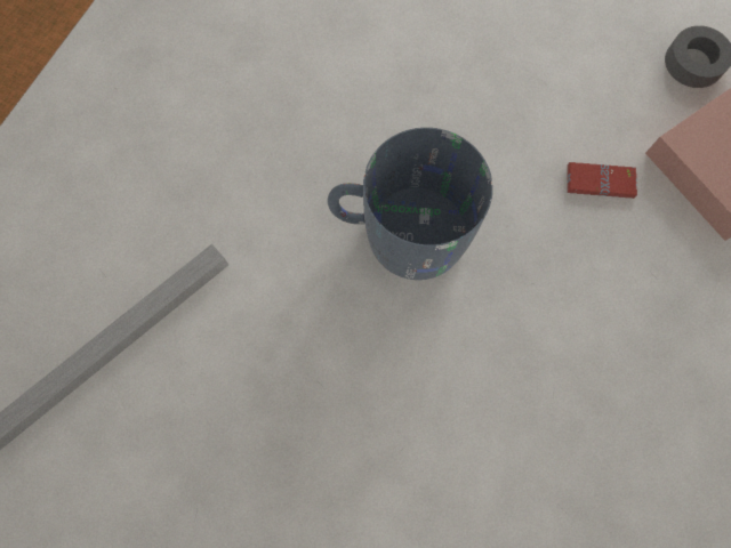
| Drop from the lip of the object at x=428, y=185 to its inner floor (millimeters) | 103 |
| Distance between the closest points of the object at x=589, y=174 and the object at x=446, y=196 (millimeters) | 100 |
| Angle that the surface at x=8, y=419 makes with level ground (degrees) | 0 |
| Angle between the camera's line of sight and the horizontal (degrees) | 73 |
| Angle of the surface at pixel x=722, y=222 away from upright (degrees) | 0 |
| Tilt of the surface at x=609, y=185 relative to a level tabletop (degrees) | 1 |
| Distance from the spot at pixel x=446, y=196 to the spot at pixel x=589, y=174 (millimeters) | 136 |
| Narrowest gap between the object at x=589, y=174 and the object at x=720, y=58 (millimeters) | 112 |
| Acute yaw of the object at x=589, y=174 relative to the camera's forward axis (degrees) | 85 |
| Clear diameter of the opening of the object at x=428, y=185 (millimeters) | 97 |
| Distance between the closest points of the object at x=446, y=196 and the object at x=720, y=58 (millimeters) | 258 |
